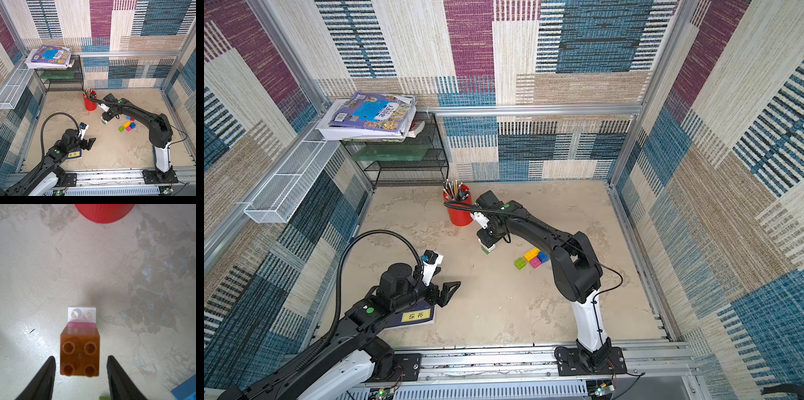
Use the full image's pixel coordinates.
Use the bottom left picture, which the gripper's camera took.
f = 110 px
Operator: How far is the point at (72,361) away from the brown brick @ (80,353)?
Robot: 0.3 in.
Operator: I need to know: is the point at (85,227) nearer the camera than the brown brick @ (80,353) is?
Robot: No.
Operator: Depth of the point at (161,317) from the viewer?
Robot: 7.8 in.
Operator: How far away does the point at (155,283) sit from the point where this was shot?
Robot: 7.7 in.
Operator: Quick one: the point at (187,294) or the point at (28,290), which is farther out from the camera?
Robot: The point at (187,294).
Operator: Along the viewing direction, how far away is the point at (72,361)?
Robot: 3.3 in.
